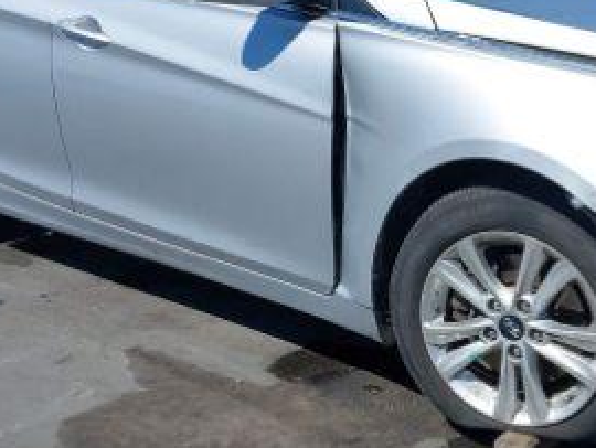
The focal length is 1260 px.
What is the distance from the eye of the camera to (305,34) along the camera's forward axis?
12.0ft

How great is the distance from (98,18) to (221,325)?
1.17 meters

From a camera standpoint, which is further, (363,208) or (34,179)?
(34,179)

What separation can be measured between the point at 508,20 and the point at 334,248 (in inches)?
34.2

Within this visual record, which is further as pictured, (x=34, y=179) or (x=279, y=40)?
(x=34, y=179)

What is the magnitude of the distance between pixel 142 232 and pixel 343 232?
3.09 feet

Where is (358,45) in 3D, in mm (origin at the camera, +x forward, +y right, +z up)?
(3520, 171, 504)

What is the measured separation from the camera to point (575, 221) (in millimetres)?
3110

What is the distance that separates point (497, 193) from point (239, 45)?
1014 millimetres

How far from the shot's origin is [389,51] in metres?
3.44

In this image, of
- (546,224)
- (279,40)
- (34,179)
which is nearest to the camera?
(546,224)

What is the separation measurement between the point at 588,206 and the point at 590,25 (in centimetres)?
53

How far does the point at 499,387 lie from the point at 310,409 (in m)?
0.68

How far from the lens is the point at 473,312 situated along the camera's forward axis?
11.3 ft

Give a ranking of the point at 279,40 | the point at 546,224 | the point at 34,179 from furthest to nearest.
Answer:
the point at 34,179 > the point at 279,40 > the point at 546,224

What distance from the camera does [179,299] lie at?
4.85m

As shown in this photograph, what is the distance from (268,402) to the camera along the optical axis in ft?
12.9

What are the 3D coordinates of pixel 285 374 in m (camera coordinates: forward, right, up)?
(4.13, -0.04, -0.49)

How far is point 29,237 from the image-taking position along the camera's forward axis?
574 cm

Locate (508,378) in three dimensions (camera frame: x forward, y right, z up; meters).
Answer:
(3.40, 0.57, -0.42)

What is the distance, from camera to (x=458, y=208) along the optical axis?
3327mm

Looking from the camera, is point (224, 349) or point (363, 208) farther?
point (224, 349)

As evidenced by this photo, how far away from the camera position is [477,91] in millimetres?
3225
